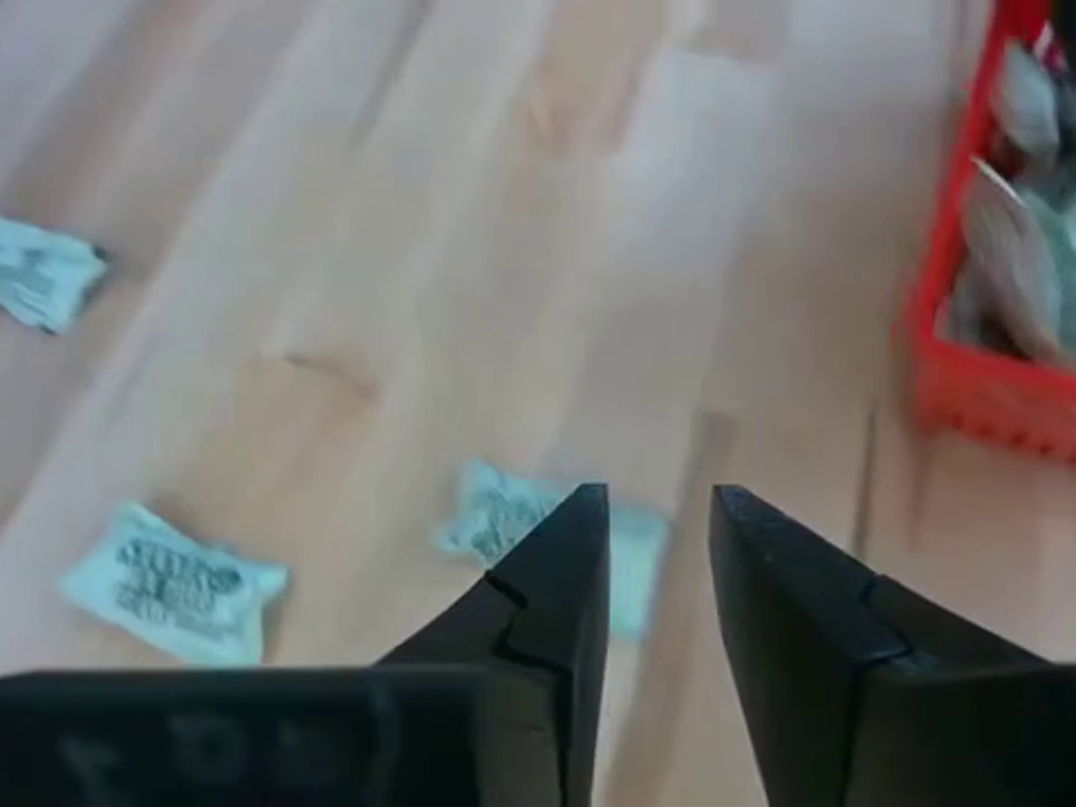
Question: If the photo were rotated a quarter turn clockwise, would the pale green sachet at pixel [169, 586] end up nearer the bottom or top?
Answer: Top

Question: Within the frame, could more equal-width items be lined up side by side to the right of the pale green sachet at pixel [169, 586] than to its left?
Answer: Yes

